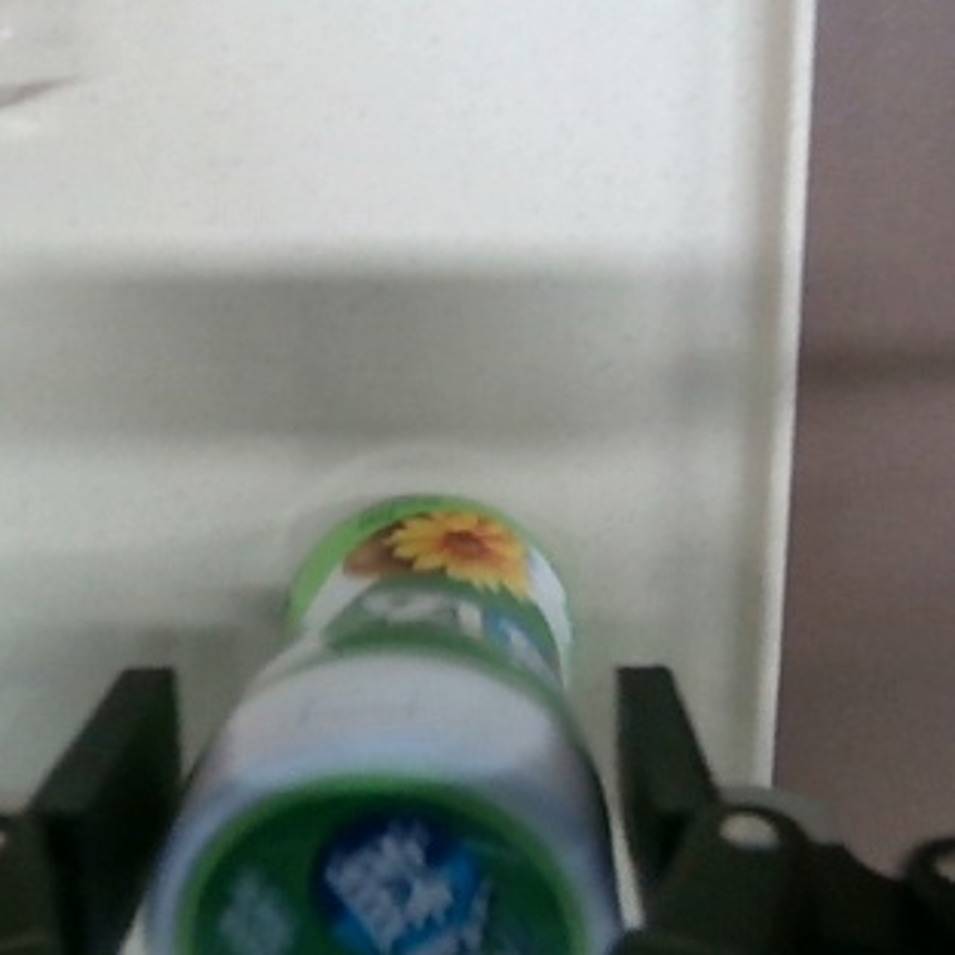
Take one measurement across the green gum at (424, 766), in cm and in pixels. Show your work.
Physical size ≈ 4.5 cm
Edge pixels: (197, 766), (592, 766)
Size in pixels = 592 - 197 = 395 px
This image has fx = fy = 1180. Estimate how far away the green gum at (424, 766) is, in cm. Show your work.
Distance = focal length · physical size / size in pixels = 1180 · 4.5 / 395 = 13.4 cm
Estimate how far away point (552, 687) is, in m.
0.153
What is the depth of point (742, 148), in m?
0.195
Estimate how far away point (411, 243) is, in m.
0.199
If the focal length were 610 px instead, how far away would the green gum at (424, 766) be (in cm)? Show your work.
Distance = focal length · physical size / size in pixels = 610 · 4.5 / 395 = 6.9 cm
